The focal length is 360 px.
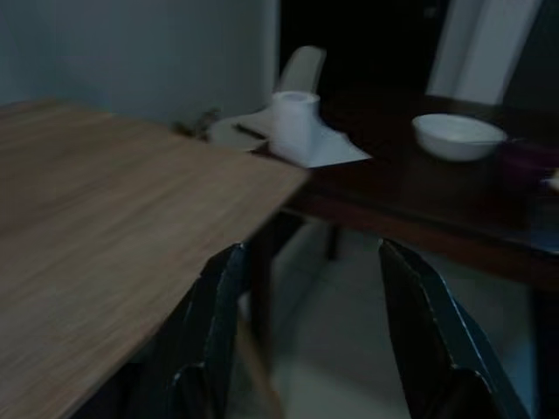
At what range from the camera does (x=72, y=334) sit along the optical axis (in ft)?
0.892

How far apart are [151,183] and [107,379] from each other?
0.266 meters

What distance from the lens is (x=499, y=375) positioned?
0.063 meters

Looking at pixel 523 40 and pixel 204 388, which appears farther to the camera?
pixel 523 40

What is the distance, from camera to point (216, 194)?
443 mm

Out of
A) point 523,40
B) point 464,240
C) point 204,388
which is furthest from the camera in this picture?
point 523,40

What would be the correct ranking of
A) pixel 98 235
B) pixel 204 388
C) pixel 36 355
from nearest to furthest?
pixel 204 388
pixel 36 355
pixel 98 235

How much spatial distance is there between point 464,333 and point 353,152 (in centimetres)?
56.8

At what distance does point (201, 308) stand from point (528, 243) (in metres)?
0.472

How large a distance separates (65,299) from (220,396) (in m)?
0.286

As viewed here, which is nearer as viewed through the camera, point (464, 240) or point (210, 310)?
point (210, 310)

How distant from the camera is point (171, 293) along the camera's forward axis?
30.8cm

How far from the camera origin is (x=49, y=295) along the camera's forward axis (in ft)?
1.002

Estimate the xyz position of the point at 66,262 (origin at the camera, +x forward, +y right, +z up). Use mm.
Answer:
(340, -204, -50)

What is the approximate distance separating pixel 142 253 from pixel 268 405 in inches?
23.43

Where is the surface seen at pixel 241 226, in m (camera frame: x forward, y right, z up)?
(0.388, -0.042, -0.018)

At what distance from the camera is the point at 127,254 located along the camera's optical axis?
34.8 centimetres

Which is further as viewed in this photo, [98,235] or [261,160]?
[261,160]

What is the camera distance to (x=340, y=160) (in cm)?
58.5

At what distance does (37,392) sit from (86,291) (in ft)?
0.295

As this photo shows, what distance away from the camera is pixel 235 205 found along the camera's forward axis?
423 millimetres

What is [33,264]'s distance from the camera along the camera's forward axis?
0.337 meters

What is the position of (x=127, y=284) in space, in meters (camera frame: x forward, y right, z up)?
(0.316, -0.136, -0.066)
